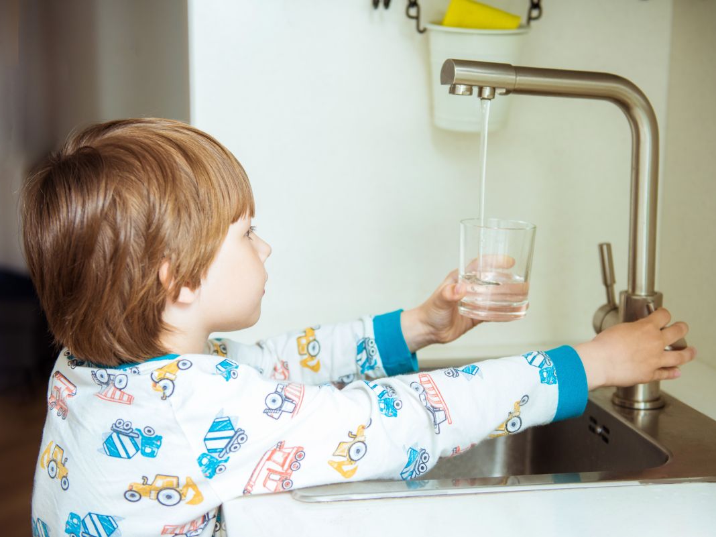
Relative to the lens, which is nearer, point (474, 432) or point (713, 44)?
point (474, 432)

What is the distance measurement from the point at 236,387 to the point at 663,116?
32.0 inches

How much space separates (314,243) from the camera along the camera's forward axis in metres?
1.20

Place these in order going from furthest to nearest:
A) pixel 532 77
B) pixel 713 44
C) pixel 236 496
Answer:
pixel 713 44 → pixel 532 77 → pixel 236 496

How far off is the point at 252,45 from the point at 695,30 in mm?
616

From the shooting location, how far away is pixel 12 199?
337 centimetres

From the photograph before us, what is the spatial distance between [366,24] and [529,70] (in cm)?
37

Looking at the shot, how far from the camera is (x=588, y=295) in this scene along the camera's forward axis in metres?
1.26

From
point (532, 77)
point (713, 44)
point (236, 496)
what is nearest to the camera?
point (236, 496)

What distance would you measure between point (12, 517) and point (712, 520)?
2084 mm

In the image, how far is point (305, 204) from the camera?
3.88 ft

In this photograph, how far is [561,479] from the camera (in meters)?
0.73

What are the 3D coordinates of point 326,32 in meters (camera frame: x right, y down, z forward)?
(-0.04, -0.33, 1.14)

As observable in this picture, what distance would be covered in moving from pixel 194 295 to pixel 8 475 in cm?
209

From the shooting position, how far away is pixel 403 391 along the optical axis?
79 cm

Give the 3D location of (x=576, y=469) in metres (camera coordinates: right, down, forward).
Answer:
(0.27, 0.25, 1.00)

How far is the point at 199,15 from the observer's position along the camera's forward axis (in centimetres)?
110

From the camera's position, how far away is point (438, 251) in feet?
4.02

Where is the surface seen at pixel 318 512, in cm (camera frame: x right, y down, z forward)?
(-3, 21, 69)

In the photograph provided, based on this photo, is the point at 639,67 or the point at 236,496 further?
the point at 639,67

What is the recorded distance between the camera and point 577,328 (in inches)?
49.8

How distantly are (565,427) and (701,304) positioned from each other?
0.93 feet

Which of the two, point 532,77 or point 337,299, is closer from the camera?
point 532,77
